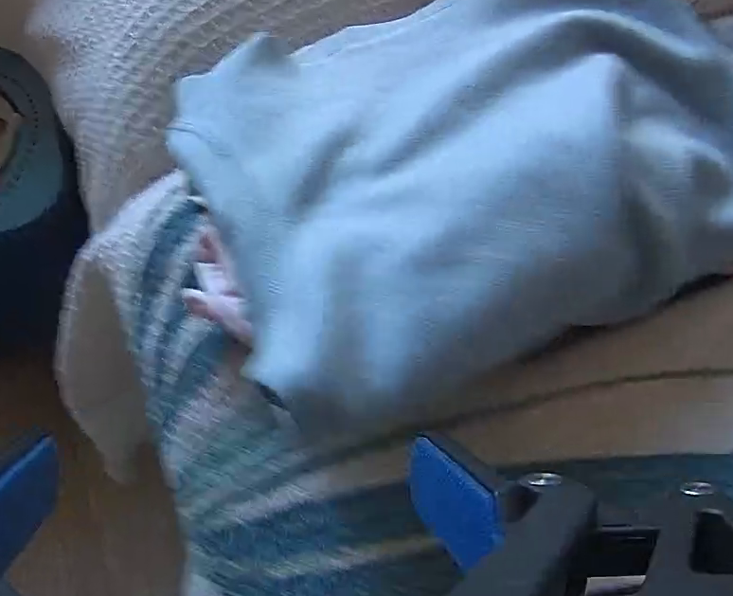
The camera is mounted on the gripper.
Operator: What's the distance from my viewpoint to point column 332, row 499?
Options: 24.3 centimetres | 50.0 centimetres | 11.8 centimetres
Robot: 24.3 centimetres
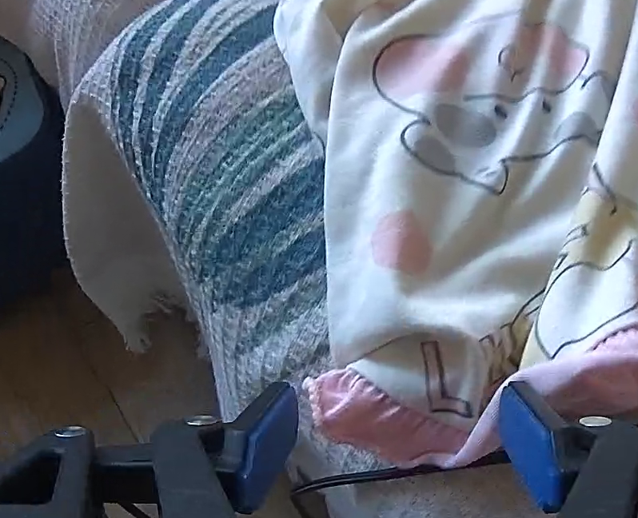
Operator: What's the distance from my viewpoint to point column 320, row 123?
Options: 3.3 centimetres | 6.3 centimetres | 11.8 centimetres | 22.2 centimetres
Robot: 22.2 centimetres
